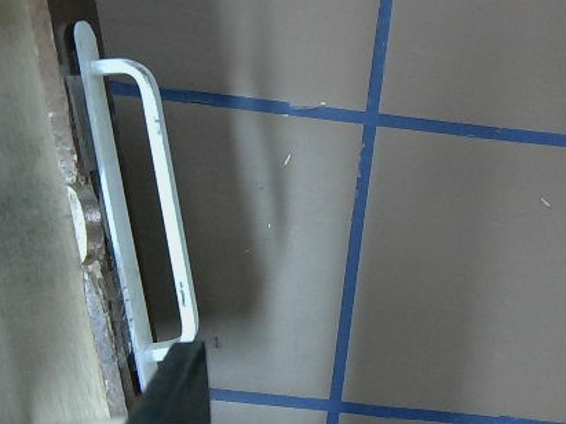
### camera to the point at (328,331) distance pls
Its depth is about 517 mm.

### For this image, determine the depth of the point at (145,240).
519 mm.

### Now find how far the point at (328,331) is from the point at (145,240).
I get 161 mm.

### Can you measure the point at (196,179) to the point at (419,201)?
Estimated: 173 mm.

